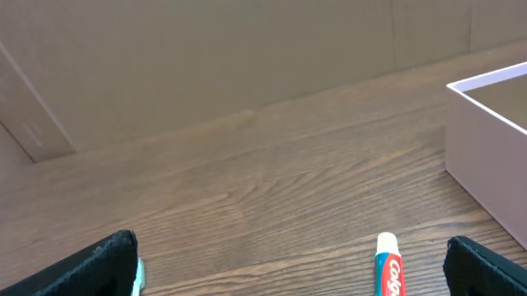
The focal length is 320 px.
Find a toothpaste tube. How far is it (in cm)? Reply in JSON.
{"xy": [390, 278], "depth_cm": 23.5}
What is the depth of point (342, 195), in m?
0.353
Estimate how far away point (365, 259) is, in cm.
27.7
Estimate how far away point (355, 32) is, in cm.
56.4
